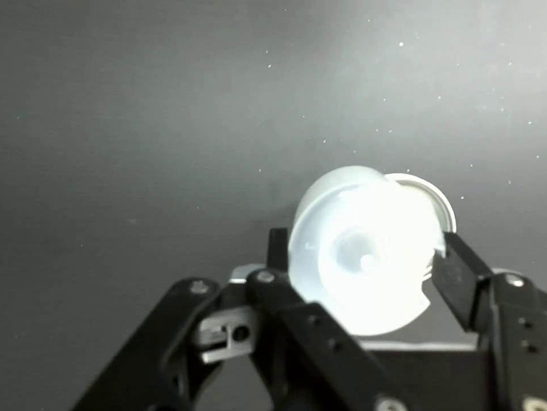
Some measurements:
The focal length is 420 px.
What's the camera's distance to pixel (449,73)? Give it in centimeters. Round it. 38 cm.
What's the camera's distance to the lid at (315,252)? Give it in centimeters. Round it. 17 cm.
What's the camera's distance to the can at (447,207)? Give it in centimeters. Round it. 38 cm.
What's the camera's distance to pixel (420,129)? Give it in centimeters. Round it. 38 cm.
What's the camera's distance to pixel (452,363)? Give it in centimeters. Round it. 9 cm.
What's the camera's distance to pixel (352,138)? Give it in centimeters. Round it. 38 cm.
